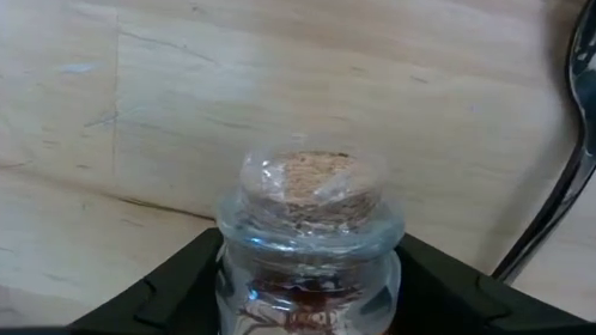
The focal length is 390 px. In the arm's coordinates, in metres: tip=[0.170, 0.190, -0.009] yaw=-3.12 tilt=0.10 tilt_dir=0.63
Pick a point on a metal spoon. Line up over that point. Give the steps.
Metal spoon: pixel (595, 101)
Going straight down, the gripper lands at: (307, 247)
Gap right in the picture ≈ 0.063 m
Gap up in the picture ≈ 0.043 m
Picture right, in the arm's axes = (cos(yaw), sin(yaw)) = (cos(-3.12), sin(-3.12)) = (-1.000, -0.022)
Picture up, in the arm's axes = (-sin(yaw), cos(yaw)) = (0.022, -1.000)
Move = gap right · picture right + gap up · picture up = 0.063 · (-1.000, -0.022) + 0.043 · (0.022, -1.000) = (-0.062, -0.044) m
Target = tip + move = (0.170, 0.190) + (-0.062, -0.044) = (0.108, 0.146) m
Length of the move = √((-0.062)² + (-0.044)²) = 0.076 m
Already lined up (within 0.02 m)? 0.076 ≥ 0.02, so no
